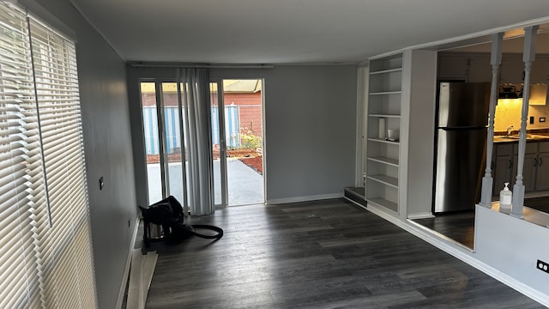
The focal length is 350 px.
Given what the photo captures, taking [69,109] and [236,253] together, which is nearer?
[69,109]

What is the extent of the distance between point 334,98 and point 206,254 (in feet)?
11.4

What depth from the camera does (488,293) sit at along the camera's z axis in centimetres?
307

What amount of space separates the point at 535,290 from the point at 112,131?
13.4ft

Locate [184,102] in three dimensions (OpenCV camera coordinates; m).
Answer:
(-1.38, -0.79, 5.27)

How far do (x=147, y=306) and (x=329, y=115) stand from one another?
13.8ft

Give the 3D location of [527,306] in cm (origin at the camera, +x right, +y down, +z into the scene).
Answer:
(209, 125, 285)

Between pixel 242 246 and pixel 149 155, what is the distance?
228 centimetres

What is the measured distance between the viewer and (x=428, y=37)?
12.0ft

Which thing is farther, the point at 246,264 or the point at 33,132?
the point at 246,264

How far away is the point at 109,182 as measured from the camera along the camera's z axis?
9.77 feet

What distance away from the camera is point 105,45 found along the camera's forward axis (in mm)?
3314

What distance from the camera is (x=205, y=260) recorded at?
3.83 metres

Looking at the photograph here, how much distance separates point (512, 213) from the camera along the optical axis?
3211 mm

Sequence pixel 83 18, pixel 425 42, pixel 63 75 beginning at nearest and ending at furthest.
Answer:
pixel 63 75, pixel 83 18, pixel 425 42

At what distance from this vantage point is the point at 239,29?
2.98m

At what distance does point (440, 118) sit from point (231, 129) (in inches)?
131

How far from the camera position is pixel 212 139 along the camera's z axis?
5512 millimetres

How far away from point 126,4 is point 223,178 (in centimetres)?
376

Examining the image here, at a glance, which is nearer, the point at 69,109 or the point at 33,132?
the point at 33,132

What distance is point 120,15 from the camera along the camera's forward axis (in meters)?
2.46

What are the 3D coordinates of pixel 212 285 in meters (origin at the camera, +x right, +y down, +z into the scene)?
(-0.59, 1.24, 3.29)

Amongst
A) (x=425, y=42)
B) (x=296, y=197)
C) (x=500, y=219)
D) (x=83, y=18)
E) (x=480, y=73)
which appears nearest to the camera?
(x=83, y=18)
